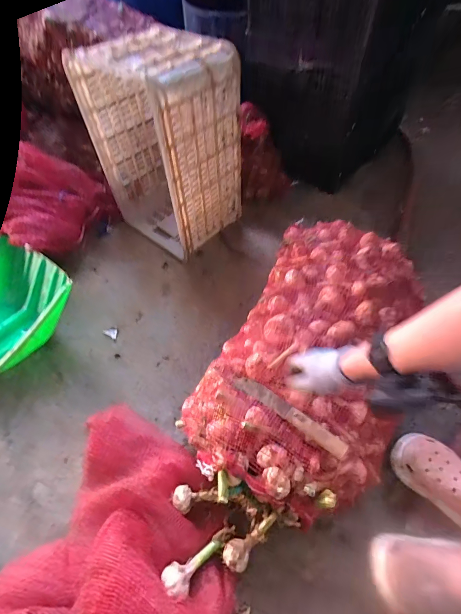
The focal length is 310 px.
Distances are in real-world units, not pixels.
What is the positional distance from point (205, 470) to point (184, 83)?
869mm

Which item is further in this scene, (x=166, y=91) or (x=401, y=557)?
(x=166, y=91)

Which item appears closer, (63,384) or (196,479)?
(196,479)

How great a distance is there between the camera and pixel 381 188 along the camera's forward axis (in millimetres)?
1367

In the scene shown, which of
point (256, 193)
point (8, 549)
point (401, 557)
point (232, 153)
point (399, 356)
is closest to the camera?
point (399, 356)

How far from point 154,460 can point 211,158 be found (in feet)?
2.76

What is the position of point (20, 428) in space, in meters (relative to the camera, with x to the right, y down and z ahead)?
(-0.549, 0.318, 0.819)

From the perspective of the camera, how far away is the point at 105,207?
3.993 feet

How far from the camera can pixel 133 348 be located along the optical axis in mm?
940

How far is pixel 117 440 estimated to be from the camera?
0.73 meters

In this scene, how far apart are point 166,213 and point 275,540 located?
1156 millimetres

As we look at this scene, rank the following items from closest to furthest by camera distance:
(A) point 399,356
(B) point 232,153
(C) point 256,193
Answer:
(A) point 399,356, (B) point 232,153, (C) point 256,193

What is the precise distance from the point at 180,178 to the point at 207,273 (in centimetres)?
36.4

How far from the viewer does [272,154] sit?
1.38 m

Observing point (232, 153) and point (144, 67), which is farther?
point (232, 153)

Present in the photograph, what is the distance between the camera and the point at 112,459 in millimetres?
713

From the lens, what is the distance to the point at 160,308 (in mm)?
1036

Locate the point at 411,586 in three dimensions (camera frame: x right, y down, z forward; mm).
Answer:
(303, 470, 525)

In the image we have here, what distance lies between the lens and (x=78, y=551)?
586mm

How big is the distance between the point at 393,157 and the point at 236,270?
84.6 cm

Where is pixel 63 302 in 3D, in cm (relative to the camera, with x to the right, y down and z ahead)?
(-45.9, -1.2, 86.1)

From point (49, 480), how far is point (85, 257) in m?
0.73

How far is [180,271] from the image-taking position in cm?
113.4
